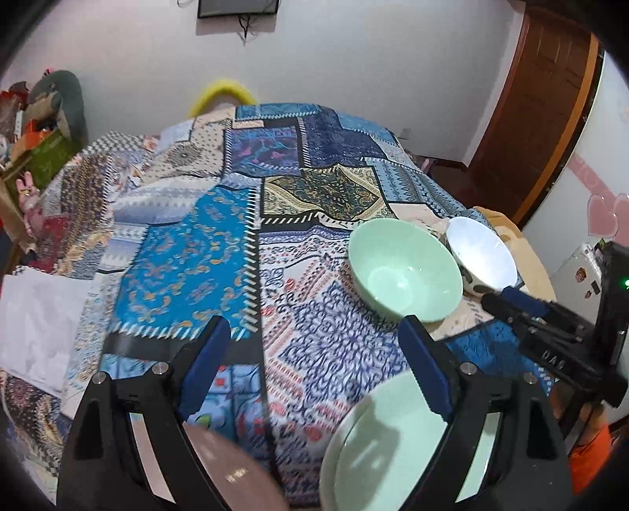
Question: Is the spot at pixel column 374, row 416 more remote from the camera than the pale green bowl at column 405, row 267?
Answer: No

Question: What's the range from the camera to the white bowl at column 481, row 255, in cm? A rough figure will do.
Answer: Around 32 cm

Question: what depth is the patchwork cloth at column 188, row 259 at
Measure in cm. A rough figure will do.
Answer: Around 27 cm

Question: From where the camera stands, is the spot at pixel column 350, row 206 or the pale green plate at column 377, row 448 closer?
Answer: The pale green plate at column 377, row 448

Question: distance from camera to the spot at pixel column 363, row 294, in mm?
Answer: Around 225 mm

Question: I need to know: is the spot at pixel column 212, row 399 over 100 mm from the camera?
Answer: Yes

